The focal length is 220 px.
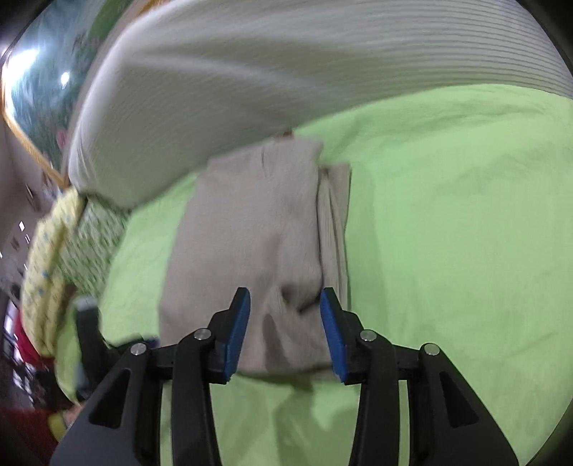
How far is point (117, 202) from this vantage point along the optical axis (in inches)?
20.40

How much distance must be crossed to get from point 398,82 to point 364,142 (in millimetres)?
112

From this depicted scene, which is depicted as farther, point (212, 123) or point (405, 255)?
point (212, 123)

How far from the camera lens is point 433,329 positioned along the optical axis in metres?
0.140

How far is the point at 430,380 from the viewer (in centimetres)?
5.1

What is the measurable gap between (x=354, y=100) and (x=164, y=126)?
1.043ft

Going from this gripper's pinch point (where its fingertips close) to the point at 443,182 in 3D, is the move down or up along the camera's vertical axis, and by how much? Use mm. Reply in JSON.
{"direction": "up", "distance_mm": 95}

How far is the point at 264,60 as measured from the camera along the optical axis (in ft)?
0.737

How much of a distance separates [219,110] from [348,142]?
201 millimetres

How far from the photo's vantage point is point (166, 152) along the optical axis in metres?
0.363

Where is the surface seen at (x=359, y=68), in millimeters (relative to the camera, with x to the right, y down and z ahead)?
(98, -226, 218)

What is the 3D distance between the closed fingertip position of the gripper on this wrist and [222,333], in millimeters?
55

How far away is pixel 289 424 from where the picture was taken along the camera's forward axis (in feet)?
0.479

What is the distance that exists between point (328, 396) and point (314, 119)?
34.4 cm

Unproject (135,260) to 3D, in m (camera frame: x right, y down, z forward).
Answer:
(-0.359, 0.051, 0.439)

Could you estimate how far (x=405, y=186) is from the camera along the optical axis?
0.674 ft

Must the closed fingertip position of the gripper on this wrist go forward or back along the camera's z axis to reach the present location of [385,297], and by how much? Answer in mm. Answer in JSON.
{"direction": "forward", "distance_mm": 41}

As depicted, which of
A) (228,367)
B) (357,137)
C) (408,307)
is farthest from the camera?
(357,137)

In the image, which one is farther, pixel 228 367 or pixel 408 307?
pixel 408 307

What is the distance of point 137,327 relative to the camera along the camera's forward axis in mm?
337

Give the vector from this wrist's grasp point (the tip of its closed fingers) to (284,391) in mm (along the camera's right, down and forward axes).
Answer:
(-2, 102, 38)

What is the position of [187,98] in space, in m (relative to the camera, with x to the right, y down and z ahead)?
(-0.155, -0.221, 0.272)

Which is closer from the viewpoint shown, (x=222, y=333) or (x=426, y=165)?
(x=222, y=333)

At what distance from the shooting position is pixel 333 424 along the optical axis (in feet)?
0.427

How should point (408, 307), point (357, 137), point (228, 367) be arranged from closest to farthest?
point (228, 367) < point (408, 307) < point (357, 137)

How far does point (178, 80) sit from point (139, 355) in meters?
0.357

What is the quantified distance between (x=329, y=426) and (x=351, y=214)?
8.08 inches
